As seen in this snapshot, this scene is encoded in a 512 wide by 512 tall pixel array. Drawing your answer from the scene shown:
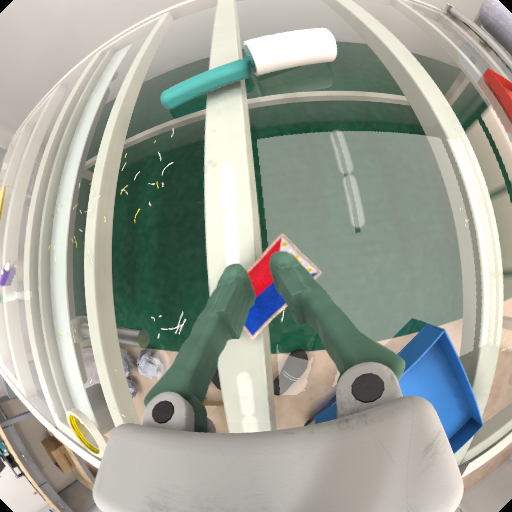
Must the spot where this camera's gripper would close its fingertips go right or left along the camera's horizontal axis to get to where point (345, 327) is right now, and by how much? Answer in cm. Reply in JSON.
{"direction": "right", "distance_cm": 2.8}

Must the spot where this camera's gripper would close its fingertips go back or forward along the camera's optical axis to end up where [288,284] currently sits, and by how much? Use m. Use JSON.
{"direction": "back", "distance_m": 0.034}

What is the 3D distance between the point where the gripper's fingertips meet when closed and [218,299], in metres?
0.037

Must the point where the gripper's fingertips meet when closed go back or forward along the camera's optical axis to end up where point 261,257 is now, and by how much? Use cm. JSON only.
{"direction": "forward", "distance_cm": 3.2}

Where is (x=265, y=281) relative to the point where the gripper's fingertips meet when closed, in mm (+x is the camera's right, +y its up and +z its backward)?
(4, -6, -30)

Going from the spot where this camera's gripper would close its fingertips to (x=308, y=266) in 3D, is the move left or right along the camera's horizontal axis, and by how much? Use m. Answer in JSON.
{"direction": "right", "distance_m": 0.037}

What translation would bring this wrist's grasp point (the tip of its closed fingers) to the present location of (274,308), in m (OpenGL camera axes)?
(0.011, -0.027, -0.027)

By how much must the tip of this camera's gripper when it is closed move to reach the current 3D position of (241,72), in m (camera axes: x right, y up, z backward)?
(-0.020, 0.221, -0.042)

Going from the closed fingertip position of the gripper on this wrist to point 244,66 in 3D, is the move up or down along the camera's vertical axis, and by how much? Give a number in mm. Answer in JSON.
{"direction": "up", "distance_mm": 225}

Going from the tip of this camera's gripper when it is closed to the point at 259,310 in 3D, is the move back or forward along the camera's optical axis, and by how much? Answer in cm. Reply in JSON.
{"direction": "forward", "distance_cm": 2.9}

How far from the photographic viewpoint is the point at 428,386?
0.126 metres

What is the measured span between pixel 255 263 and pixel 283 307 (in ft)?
0.134

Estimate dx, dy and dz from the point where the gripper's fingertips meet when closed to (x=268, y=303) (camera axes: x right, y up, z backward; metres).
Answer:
(0.006, -0.023, -0.028)

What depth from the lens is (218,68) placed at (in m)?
0.173

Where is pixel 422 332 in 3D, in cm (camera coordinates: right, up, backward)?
(14.1, -6.5, -13.3)

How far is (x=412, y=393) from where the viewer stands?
12.9cm

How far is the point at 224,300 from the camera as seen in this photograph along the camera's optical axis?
0.105 m

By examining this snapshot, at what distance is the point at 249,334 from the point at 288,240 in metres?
0.081

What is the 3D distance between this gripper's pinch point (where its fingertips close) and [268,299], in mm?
35

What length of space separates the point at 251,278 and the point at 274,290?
0.81 inches
